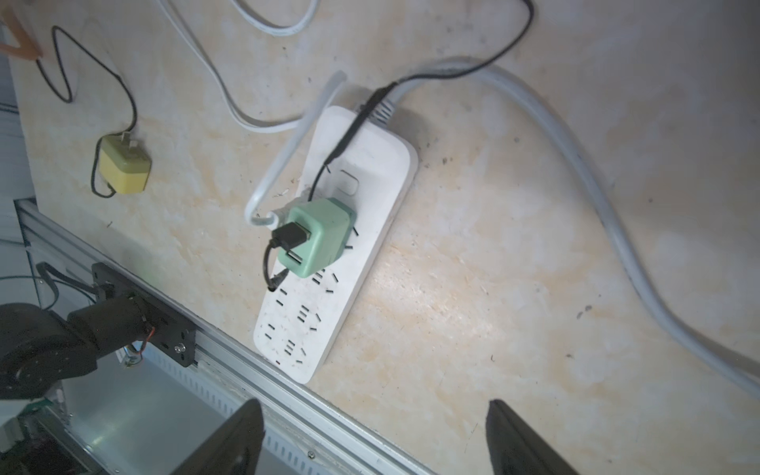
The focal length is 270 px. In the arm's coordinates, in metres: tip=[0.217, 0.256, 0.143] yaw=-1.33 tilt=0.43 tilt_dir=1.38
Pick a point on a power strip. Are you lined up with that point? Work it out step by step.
Power strip: pixel (328, 320)
Spot straight below the gripper: (440, 271)
Error right in the picture ≈ -0.085 m
Error up in the picture ≈ -0.044 m
Picture right, in the arm's axes = (cos(yaw), sin(yaw)) = (cos(-1.33), sin(-1.33)) = (0.238, -0.971)
Picture up, in the arm's axes = (-sin(yaw), cos(yaw)) = (0.971, 0.238)
Move = error right × picture right + error up × picture up = -0.085 × (0.238, -0.971) + (-0.044) × (0.971, 0.238) = (-0.063, 0.072) m
Target = tip + move = (0.217, 0.256) + (-0.063, 0.072) = (0.154, 0.328) m
Length of the move = √((-0.063)² + 0.072²) = 0.096 m
Lined up (within 0.02 m)? 0.096 ≥ 0.02, so no
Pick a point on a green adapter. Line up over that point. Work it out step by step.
Green adapter: pixel (320, 234)
Spot straight below the gripper: (440, 271)
Error right in the picture ≈ -0.059 m
Error up in the picture ≈ 0.038 m
Picture right, in the arm's axes = (cos(yaw), sin(yaw)) = (cos(-1.33), sin(-1.33)) = (0.238, -0.971)
Picture up, in the arm's axes = (-sin(yaw), cos(yaw)) = (0.971, 0.238)
Move = error right × picture right + error up × picture up = -0.059 × (0.238, -0.971) + 0.038 × (0.971, 0.238) = (0.023, 0.066) m
Target = tip + move = (0.217, 0.256) + (0.023, 0.066) = (0.240, 0.322) m
Length of the move = √(0.023² + 0.066²) = 0.070 m
Lined up to begin with (within 0.02 m)? 0.070 ≥ 0.02, so no
